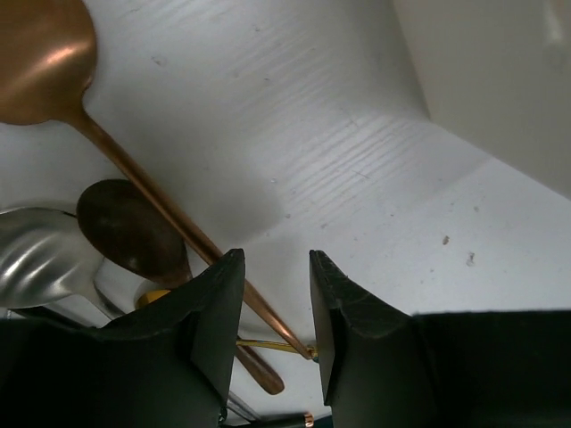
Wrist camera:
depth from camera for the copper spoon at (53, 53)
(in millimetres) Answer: 109
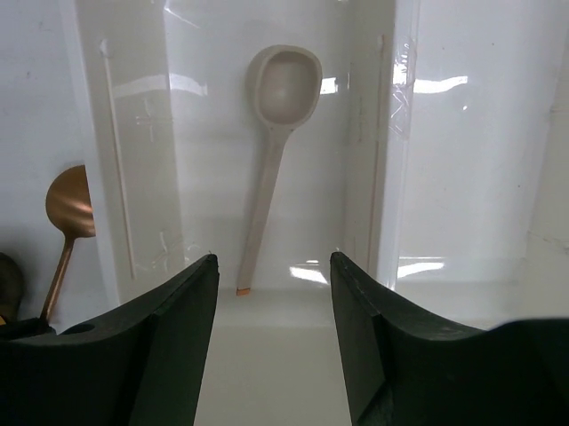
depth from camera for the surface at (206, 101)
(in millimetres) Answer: 234
